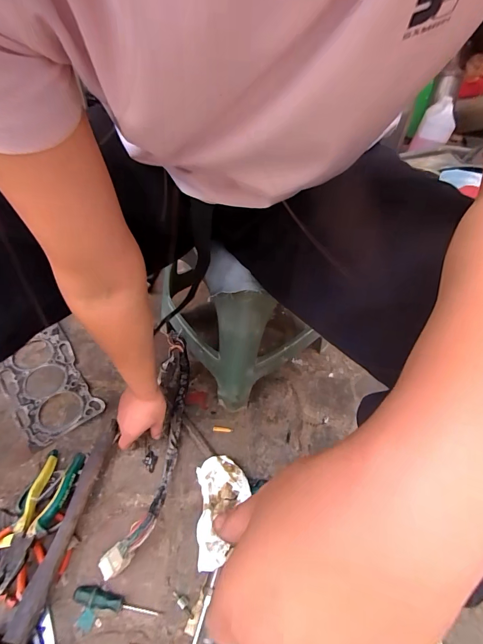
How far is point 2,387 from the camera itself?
2.235 feet

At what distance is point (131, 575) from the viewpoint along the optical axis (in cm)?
49.5

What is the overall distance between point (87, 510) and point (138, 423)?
6.35 inches

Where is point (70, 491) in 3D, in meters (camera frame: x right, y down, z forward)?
(-0.266, 0.264, 0.535)

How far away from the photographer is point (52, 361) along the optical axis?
0.730m

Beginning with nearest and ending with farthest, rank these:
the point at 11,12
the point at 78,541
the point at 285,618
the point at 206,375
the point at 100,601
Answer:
the point at 285,618 < the point at 11,12 < the point at 100,601 < the point at 78,541 < the point at 206,375

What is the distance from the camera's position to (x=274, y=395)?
720 millimetres

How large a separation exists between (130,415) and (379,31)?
0.523 metres

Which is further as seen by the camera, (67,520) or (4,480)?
(4,480)

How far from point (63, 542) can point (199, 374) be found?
364mm

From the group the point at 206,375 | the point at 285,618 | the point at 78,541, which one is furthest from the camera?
the point at 206,375

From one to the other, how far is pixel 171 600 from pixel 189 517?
0.103 meters

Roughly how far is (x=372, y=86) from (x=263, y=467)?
57.2cm

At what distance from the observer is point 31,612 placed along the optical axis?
0.432 m

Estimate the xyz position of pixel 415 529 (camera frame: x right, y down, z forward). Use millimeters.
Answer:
(57, 68, 112)

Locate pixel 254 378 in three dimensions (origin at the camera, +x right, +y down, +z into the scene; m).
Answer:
(0.024, 0.105, 0.643)

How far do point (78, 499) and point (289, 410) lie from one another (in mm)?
398

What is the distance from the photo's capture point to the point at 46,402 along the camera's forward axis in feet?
2.172

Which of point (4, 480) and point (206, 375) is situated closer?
point (4, 480)

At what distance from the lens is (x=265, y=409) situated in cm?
69.2

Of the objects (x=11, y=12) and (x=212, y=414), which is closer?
(x=11, y=12)

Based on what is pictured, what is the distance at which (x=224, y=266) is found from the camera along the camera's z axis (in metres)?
0.508

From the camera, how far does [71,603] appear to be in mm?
468
